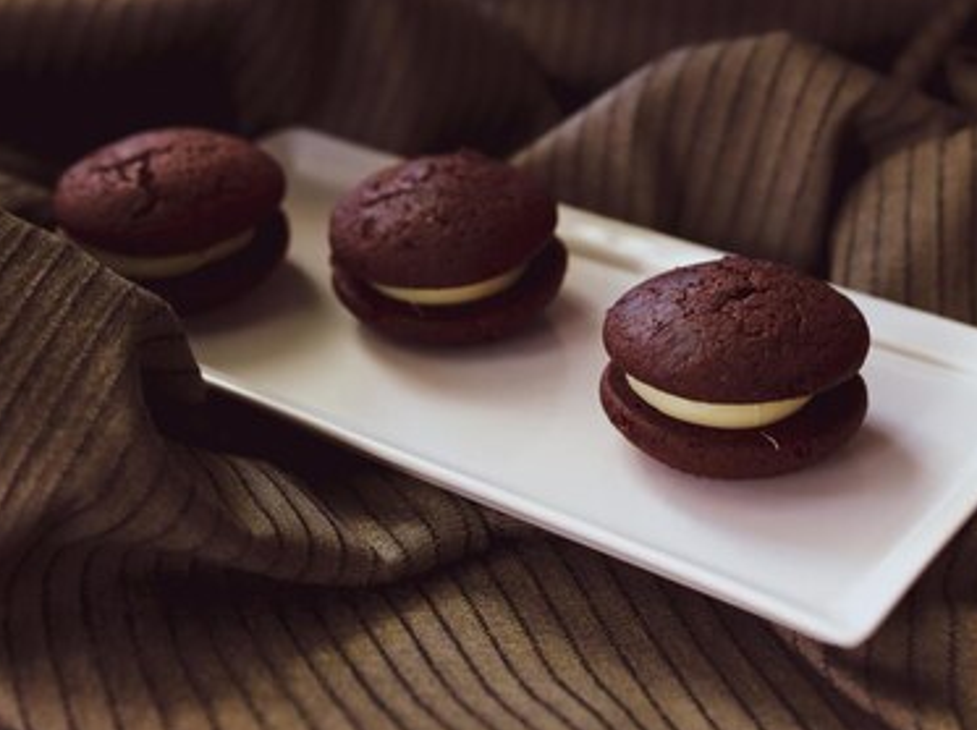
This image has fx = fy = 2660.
> How long do you think the cookie bottom half @ <737, 443> is (centimeters)?
5.7
> the chocolate sandwich cookie @ <734, 367>, width
In centimeters, please.
6.0
> Depth estimate for the cookie bottom half @ <737, 443>, please. In centimeters, please.
63.1
